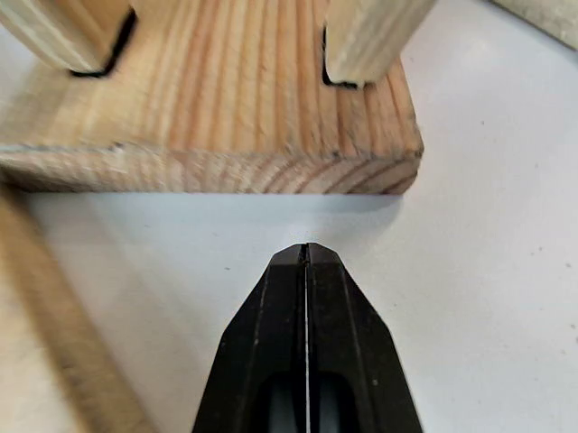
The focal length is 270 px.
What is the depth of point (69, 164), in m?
0.104
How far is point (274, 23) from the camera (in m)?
0.125
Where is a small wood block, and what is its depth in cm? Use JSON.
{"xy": [215, 103], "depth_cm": 10.6}
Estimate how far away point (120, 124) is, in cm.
10.2
